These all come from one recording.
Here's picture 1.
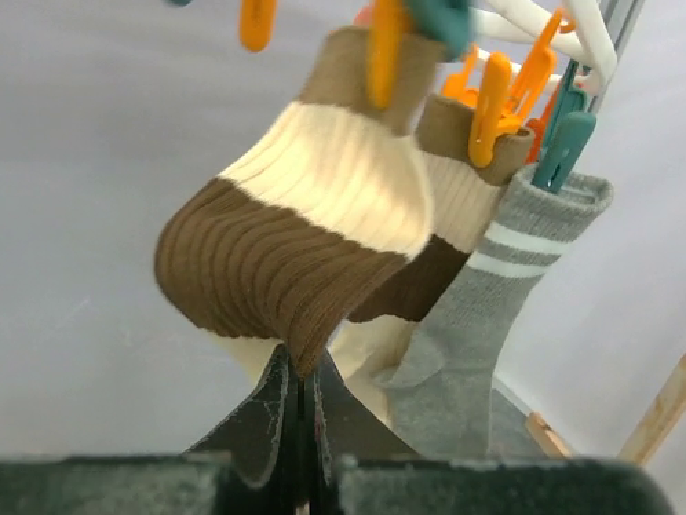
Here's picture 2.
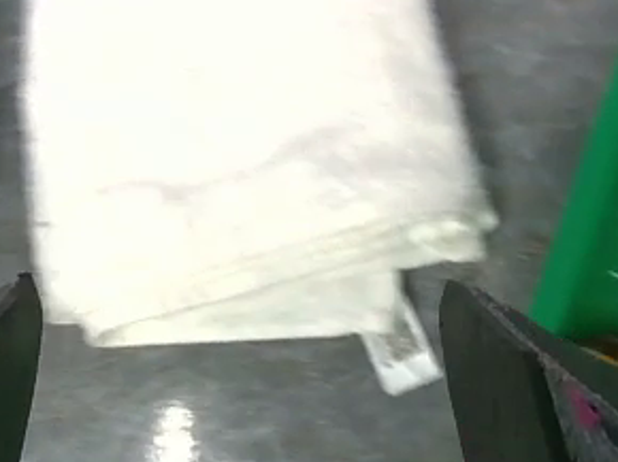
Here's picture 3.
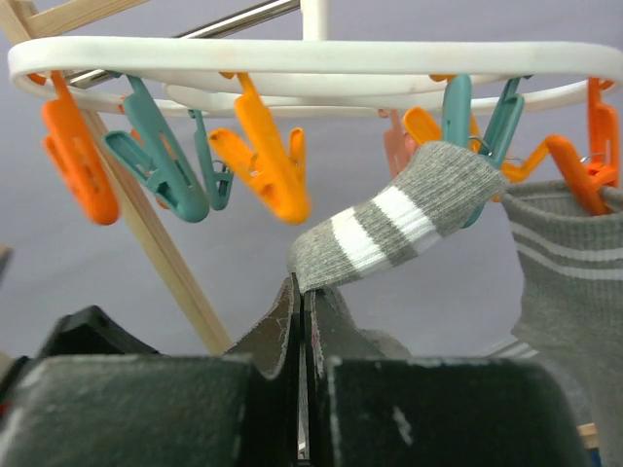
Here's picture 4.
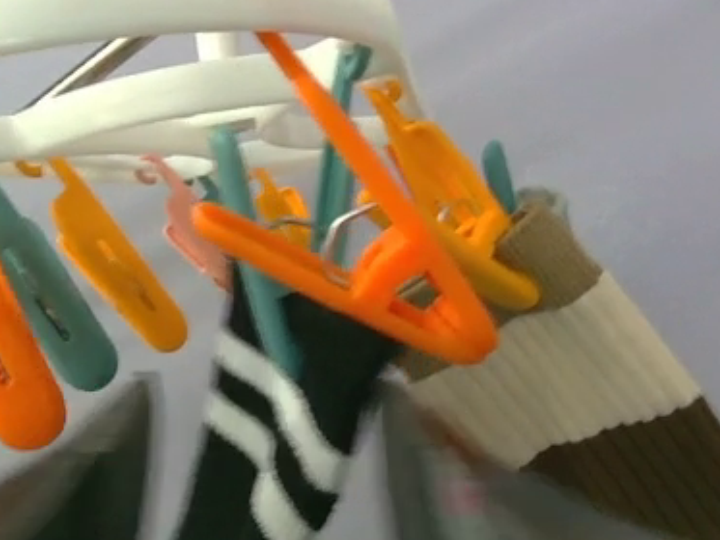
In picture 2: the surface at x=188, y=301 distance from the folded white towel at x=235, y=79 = 105 millimetres
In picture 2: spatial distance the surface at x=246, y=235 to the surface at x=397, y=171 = 73 millimetres
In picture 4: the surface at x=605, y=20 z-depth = 524 millimetres
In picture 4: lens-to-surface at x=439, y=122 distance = 508 millimetres
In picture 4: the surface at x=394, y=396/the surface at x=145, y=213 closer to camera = the surface at x=394, y=396
